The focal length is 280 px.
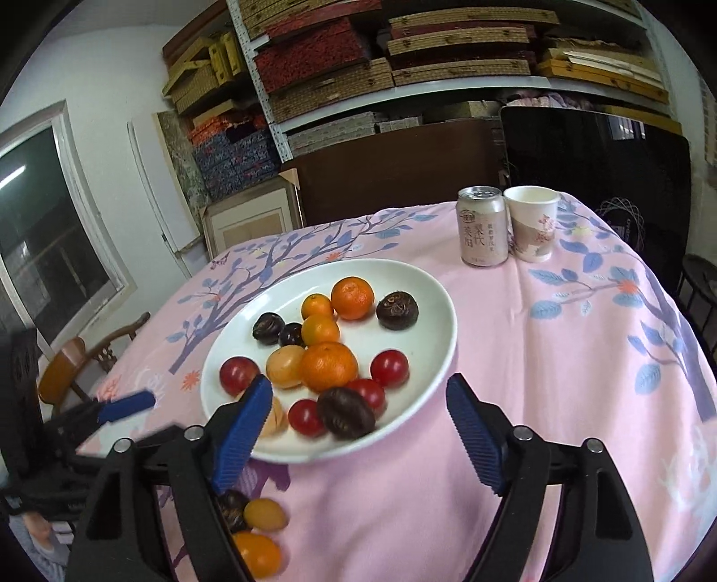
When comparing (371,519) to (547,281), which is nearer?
(371,519)

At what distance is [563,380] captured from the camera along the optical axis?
164 millimetres

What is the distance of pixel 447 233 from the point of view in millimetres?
407

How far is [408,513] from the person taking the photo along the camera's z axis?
0.137m

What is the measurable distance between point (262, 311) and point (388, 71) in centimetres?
99.1

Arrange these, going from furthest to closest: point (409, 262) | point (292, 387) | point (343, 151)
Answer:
point (343, 151) > point (409, 262) > point (292, 387)

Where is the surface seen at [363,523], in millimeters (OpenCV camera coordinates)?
(2, 141, 138)

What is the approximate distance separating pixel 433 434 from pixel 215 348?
0.239 m

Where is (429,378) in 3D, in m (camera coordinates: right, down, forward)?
(0.050, 0.053, 0.193)

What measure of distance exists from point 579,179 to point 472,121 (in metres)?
0.441

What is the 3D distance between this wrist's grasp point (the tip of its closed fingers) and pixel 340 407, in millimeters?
47

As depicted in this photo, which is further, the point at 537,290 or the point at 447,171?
the point at 447,171

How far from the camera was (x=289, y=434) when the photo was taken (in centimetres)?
20.1

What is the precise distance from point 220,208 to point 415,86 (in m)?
1.091

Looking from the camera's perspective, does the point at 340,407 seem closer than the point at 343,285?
Yes

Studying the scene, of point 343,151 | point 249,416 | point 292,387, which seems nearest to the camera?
point 249,416

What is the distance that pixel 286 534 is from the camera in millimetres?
138

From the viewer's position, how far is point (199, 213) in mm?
1333

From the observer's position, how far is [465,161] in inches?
34.40

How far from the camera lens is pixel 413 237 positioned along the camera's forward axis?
41.9cm

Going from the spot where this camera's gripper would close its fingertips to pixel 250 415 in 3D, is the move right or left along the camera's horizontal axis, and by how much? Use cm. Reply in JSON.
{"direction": "left", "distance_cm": 4.1}

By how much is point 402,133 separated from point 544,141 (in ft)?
1.724

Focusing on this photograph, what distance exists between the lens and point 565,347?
0.186 meters

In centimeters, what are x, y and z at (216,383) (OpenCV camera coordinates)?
(-14.4, 7.8, 24.3)

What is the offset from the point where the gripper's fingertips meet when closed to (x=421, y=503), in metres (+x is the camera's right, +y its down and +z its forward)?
(0.038, 0.090, 0.011)

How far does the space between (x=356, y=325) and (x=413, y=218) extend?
0.891 feet

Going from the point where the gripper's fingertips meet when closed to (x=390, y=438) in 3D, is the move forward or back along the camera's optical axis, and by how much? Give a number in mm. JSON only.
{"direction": "forward", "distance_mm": 56}
